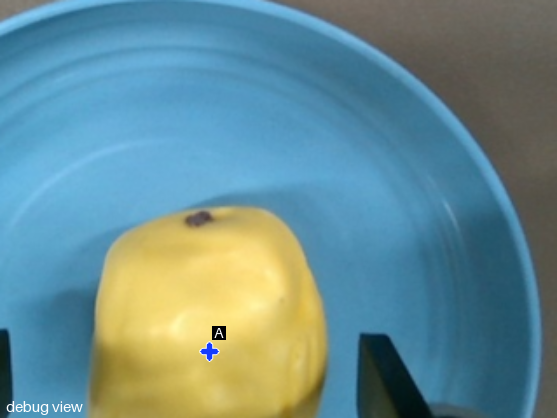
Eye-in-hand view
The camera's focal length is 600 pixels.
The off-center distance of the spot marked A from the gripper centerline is 0.006 metres to the right.
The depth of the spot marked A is 0.133 metres.
